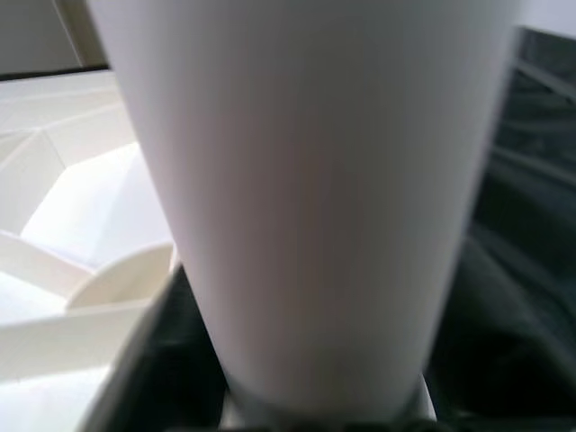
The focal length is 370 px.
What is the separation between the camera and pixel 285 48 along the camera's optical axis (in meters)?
0.038

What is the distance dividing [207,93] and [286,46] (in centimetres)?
1.1

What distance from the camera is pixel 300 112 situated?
0.134 ft

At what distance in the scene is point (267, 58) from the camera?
0.038 metres

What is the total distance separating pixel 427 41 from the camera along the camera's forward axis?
0.039m

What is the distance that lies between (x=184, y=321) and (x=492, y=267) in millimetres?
58

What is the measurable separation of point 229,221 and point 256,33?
0.024 meters

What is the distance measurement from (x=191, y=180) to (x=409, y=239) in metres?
0.032

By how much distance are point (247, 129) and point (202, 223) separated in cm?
1.7

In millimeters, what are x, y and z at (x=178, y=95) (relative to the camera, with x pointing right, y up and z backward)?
(-13, 14, -43)

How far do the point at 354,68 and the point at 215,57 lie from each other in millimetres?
15

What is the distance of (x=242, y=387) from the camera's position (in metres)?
0.061

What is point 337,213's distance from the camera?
4.8 centimetres

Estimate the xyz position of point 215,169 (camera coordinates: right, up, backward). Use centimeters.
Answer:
(-0.9, 0.5, -4.7)

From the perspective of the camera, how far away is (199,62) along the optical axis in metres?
0.040

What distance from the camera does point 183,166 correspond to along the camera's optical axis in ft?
0.161

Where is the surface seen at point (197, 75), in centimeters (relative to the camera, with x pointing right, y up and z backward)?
(-1.0, 1.5, -4.1)

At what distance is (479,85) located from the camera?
0.149ft
